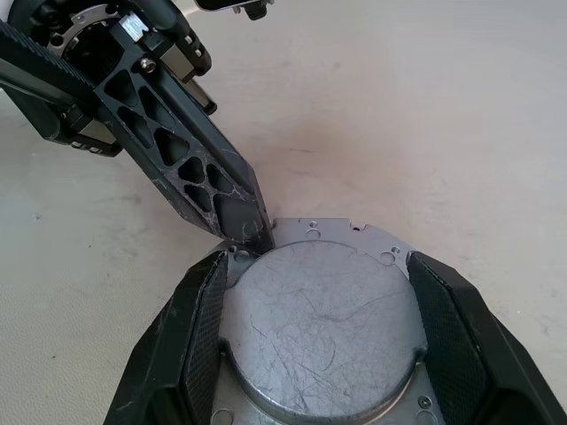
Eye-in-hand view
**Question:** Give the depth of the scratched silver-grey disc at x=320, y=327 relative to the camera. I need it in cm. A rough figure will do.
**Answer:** It's about 9 cm away.

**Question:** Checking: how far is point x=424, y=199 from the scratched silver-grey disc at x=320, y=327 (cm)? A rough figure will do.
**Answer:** roughly 10 cm

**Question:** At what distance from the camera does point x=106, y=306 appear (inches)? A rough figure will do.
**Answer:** The camera is 5 in from point x=106, y=306.

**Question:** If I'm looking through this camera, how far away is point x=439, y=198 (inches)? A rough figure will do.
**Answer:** Close to 6 in.

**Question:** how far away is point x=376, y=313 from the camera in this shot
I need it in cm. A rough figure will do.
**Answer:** Close to 9 cm.

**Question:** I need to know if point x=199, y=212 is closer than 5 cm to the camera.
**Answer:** No

